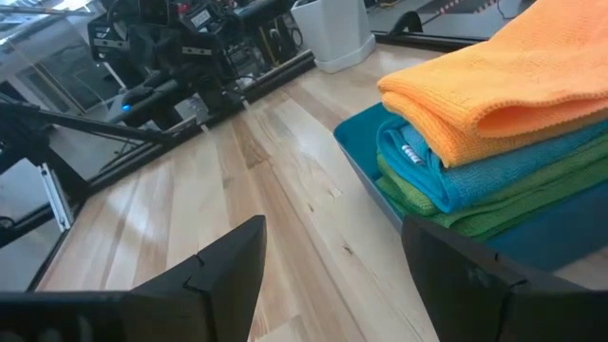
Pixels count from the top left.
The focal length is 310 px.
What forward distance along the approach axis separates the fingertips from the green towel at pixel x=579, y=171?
6.1 cm
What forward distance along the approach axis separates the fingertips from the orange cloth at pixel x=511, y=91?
6.7 cm
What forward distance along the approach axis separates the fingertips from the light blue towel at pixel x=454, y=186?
5.7 cm
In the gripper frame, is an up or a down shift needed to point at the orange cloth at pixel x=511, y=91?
up
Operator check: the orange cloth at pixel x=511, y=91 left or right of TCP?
right
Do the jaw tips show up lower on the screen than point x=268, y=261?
no
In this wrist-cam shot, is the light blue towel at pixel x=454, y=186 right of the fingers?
yes
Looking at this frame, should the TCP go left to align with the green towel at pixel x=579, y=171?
no
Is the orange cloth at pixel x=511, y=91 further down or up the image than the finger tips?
up
